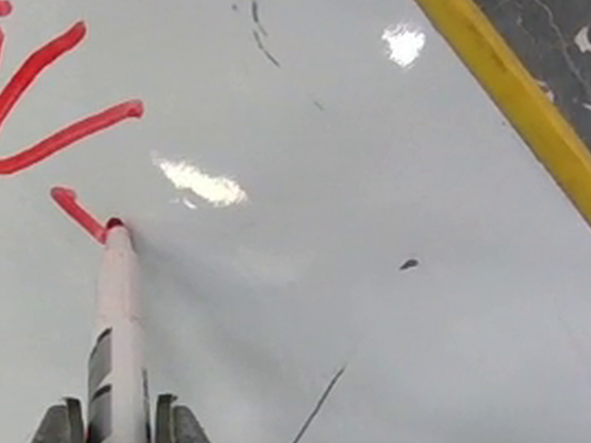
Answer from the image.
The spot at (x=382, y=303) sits 18 centimeters from the camera.
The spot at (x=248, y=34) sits 17 centimeters from the camera.
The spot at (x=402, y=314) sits 18 centimeters from the camera.
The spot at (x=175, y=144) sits 18 centimeters from the camera.
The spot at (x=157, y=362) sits 20 centimeters from the camera.
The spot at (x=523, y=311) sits 17 centimeters from the camera.
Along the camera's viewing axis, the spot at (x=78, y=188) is 19 centimeters out.
